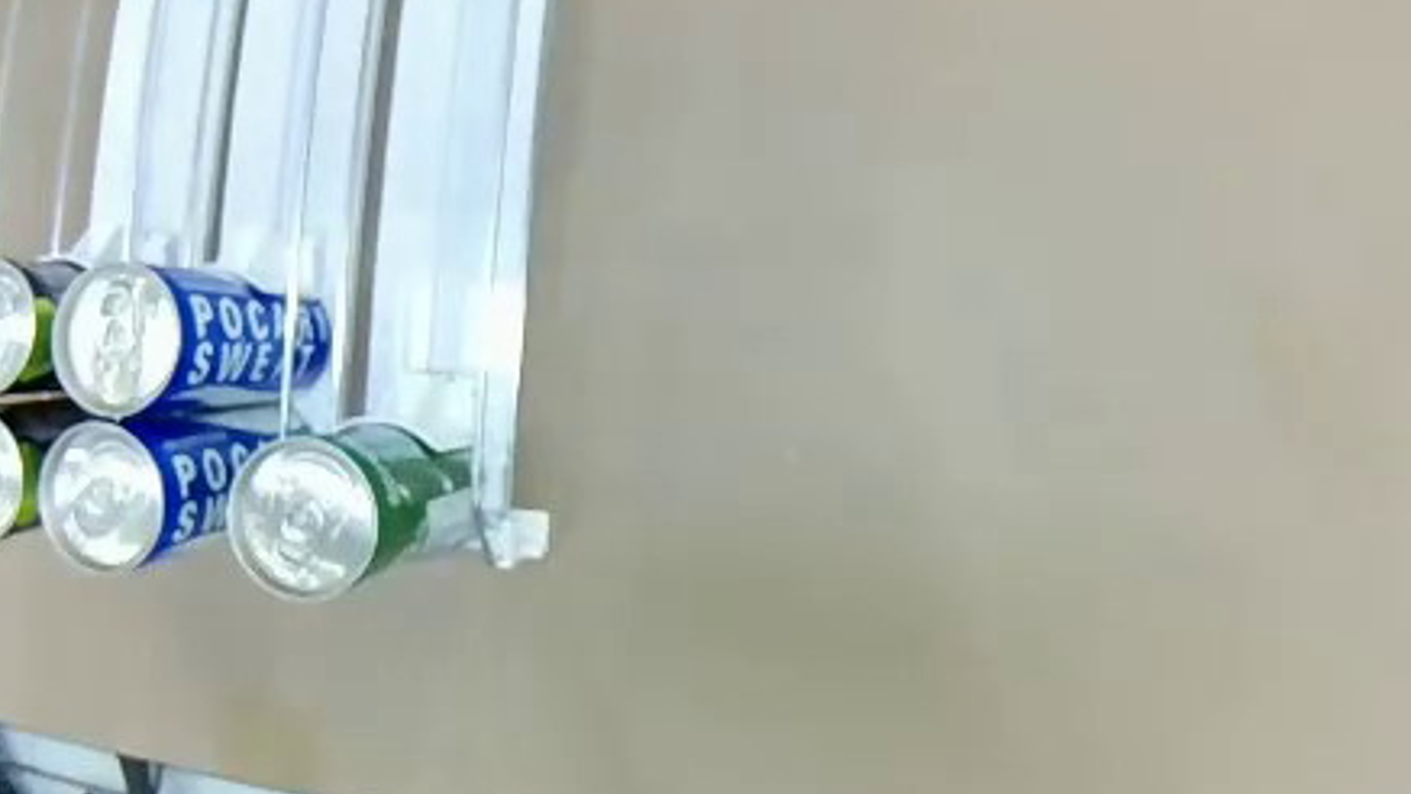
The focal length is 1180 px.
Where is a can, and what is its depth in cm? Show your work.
Position in the image: (324, 508)
Edges: (336, 434), (366, 576)
Size in the image = √((366 - 336)² + (576 - 434)²) = 145 px
Real size ≈ 4.5 cm
Depth = focal length × real size / size in the image = 1180 × 4.5 / 145 = 36.6 cm
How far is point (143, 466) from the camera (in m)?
0.356
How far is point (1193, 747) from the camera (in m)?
0.476
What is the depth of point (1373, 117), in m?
0.433
